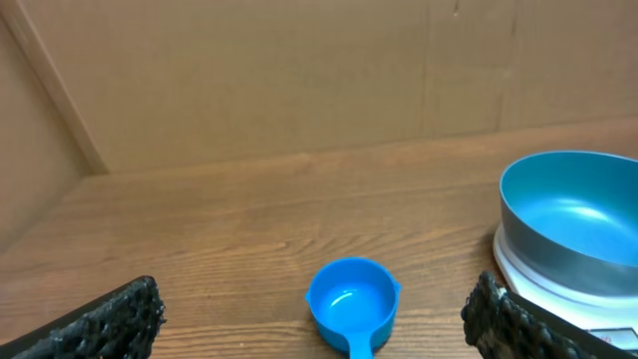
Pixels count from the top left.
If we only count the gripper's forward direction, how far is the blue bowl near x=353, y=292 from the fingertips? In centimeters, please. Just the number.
19.8
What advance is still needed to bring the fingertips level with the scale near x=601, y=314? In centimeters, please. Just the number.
13.8
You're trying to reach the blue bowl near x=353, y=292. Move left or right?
right
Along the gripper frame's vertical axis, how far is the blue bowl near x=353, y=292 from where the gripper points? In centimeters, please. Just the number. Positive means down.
19.9
